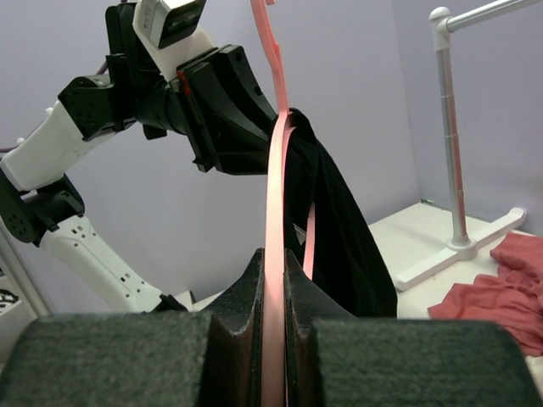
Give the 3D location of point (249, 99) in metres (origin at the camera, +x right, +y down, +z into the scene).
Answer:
(-0.025, -0.095, 0.289)

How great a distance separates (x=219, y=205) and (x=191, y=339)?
80.8 cm

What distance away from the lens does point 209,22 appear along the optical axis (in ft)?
2.373

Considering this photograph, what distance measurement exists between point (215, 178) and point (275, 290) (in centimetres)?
72.6

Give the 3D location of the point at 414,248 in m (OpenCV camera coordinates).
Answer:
(0.314, 0.091, 0.767)

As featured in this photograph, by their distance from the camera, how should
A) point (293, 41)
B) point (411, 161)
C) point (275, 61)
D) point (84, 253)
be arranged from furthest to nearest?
point (411, 161)
point (293, 41)
point (84, 253)
point (275, 61)

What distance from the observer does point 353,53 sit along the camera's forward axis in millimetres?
861

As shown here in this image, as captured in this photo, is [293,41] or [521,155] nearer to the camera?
[521,155]

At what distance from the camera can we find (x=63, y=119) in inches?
15.24

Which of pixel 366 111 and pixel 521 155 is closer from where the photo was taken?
pixel 521 155

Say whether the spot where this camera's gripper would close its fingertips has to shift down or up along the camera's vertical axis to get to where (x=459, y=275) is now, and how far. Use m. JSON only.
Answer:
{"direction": "down", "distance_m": 0.110}

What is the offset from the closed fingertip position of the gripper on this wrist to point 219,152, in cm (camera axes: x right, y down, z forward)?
(-5.2, -6.9, 15.5)

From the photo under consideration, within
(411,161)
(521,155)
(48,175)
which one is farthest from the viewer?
(411,161)

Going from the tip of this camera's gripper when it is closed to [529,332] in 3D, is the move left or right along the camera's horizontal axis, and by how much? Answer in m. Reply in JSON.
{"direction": "right", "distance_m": 0.328}

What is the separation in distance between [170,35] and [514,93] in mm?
707

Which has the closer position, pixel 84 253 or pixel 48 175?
pixel 48 175

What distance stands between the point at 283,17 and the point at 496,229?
26.65 inches

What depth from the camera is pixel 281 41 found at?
79.1 cm

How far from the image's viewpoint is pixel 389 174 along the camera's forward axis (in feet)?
3.230

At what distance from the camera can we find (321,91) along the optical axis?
853mm

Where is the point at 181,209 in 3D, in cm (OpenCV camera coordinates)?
(-23.3, 0.1, 80.0)

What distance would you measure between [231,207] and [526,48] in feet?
2.269

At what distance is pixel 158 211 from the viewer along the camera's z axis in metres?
0.783

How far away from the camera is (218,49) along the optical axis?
11.29 inches

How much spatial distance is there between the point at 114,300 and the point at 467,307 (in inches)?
21.95

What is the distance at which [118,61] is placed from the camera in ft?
1.063

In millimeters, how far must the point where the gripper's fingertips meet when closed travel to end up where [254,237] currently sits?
736
